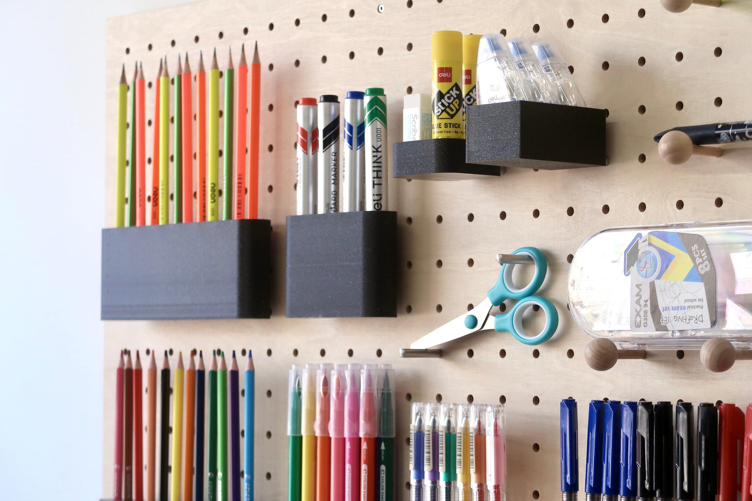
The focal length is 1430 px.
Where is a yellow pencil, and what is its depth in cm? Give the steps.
Position in the image: (214, 141)
Edges: (214, 49), (214, 220)
Size in the image = 220 - 49 = 171 px
Physical size ≈ 12.9 cm
Distance from the camera = focal length * physical size / size in the image = 1430 * 12.9 / 171 = 107.9 cm
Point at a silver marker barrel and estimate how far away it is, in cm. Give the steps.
Position in the image: (375, 149)
Edges: (375, 87), (376, 209)
Size in the image = sqrt((376 - 375)^2 + (209 - 87)^2) = 122 px
Physical size ≈ 8.5 cm
Distance from the camera = focal length * physical size / size in the image = 1430 * 8.5 / 122 = 99.6 cm
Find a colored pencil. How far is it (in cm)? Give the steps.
Position in the image: (254, 137)
Edges: (251, 218), (257, 42)
Size in the image = sqrt((257 - 251)^2 + (218 - 42)^2) = 176 px
Physical size ≈ 13.1 cm
Distance from the camera = focal length * physical size / size in the image = 1430 * 13.1 / 176 = 106.4 cm
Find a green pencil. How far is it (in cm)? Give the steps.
Position in the image: (228, 139)
Edges: (226, 219), (231, 50)
Size in the image = sqrt((231 - 226)^2 + (219 - 50)^2) = 169 px
Physical size ≈ 12.6 cm
Distance from the camera = focal length * physical size / size in the image = 1430 * 12.6 / 169 = 106.6 cm
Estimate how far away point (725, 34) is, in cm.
88.9
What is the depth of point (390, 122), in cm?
102.3
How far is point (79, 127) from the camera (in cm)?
126.9
